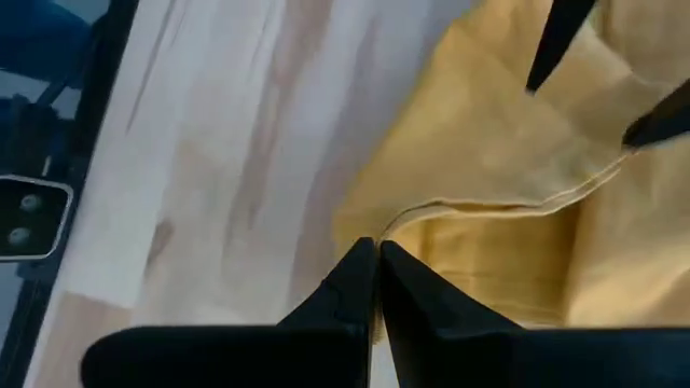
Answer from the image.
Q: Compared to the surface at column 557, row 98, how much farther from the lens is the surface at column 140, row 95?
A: ~0.03m
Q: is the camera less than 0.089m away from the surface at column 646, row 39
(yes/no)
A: no
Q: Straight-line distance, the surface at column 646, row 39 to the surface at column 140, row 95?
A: ~0.29m
